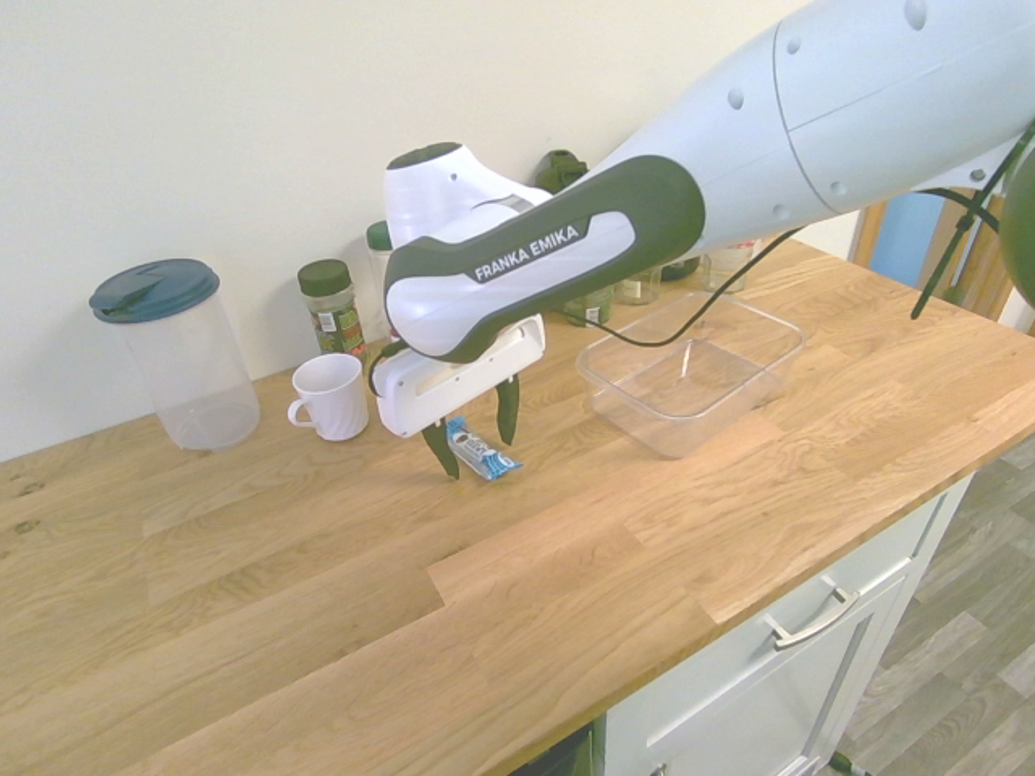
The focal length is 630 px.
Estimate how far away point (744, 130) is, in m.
0.321
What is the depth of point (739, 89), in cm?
32.2
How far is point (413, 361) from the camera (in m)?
0.599
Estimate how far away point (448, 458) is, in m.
0.685
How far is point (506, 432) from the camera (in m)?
0.747
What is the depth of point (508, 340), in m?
0.668
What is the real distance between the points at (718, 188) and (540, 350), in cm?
38.3
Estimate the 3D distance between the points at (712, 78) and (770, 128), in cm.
4.8
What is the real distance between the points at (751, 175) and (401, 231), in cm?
30.6
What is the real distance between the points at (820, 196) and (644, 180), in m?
0.091
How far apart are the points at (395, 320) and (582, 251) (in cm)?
16.4
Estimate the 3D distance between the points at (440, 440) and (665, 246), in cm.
38.2
